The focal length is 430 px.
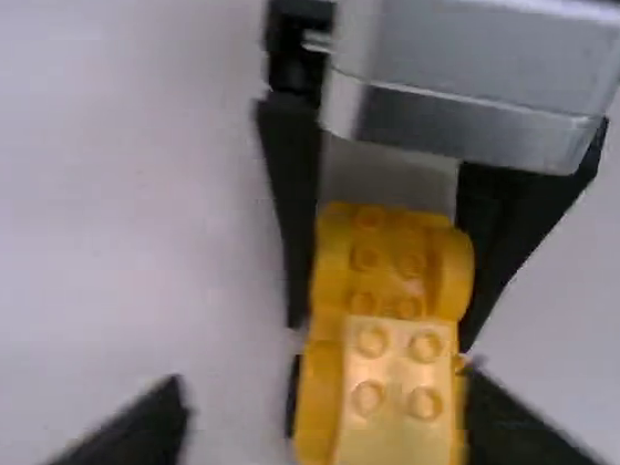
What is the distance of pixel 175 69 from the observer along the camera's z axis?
0.21m

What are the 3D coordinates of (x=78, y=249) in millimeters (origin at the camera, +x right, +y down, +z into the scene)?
(-92, 7, 172)

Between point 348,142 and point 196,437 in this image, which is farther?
point 348,142

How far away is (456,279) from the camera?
0.473 feet

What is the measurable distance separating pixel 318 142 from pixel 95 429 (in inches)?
3.48

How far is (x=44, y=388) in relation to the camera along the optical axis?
15.2cm

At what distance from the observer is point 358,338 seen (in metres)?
0.13

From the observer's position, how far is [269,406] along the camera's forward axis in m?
0.15

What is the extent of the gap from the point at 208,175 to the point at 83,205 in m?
0.05

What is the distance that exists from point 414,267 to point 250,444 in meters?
0.09

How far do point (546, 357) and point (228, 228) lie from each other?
0.14 meters

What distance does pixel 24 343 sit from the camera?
157 mm

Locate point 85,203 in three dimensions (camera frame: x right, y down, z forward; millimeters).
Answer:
(-93, -12, 181)

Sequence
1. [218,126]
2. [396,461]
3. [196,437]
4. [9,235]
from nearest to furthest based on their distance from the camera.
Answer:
[396,461] < [196,437] < [9,235] < [218,126]

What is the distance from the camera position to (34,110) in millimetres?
196

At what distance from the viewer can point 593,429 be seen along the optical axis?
0.07m

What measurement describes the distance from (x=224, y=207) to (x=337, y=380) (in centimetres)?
9.0

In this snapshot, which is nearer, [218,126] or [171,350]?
[171,350]

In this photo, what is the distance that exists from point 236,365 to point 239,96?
12.5cm

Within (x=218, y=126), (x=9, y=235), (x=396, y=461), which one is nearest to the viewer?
(x=396, y=461)

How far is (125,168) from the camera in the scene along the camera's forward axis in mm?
188

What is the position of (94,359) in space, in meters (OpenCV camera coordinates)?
(-0.078, 0.046, 0.157)

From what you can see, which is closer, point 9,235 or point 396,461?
point 396,461
